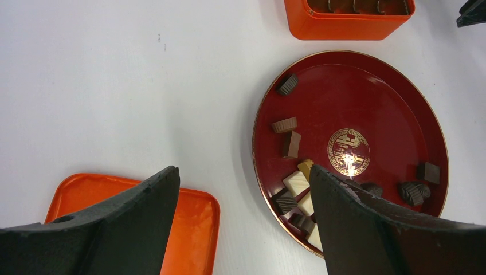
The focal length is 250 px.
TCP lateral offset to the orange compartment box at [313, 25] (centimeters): 10.0 right
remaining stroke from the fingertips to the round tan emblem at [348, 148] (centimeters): 13.7
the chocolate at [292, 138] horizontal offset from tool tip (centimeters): 6.3 right
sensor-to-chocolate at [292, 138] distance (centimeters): 32.8
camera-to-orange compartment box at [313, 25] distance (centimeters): 35.7
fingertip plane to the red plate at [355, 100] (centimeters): 20.7
